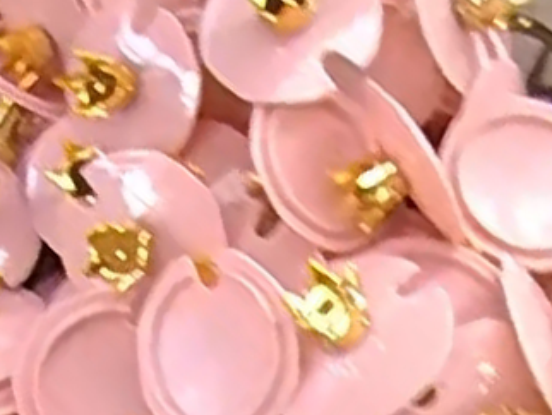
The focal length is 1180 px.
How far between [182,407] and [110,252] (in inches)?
2.83

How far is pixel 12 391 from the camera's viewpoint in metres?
0.48

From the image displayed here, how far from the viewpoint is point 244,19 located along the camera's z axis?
19.83 inches

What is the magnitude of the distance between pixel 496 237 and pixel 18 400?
20.9 centimetres

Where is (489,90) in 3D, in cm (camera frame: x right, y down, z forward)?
(9.4, -5.2, 53.3)

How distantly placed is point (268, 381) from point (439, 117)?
157mm

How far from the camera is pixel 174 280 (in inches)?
18.89

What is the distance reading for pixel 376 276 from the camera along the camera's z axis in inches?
18.41

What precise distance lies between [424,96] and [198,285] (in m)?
0.14

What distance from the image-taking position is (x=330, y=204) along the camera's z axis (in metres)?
0.50

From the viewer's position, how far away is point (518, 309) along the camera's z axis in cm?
46.2

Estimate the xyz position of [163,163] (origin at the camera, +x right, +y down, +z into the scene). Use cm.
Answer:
(-5.4, -2.1, 56.5)

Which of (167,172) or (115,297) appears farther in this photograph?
(167,172)

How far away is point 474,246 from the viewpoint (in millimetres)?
498

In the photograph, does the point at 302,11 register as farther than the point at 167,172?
No

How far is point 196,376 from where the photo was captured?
46.9cm

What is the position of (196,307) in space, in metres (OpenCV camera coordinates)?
(-0.032, 0.040, 0.475)

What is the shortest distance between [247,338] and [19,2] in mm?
229

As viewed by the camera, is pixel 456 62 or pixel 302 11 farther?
pixel 456 62

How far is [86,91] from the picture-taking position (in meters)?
0.52

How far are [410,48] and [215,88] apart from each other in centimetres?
8.9
